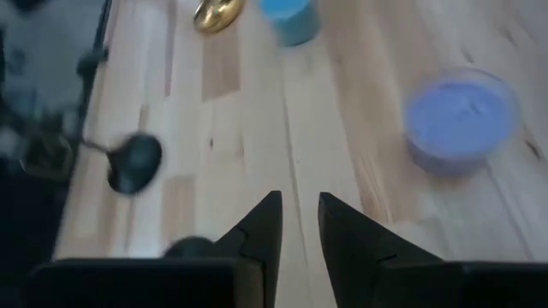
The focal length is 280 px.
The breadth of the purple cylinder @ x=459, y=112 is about 47 millimetres.
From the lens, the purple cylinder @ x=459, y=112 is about 144 millimetres away.
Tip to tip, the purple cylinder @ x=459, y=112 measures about 77 millimetres.
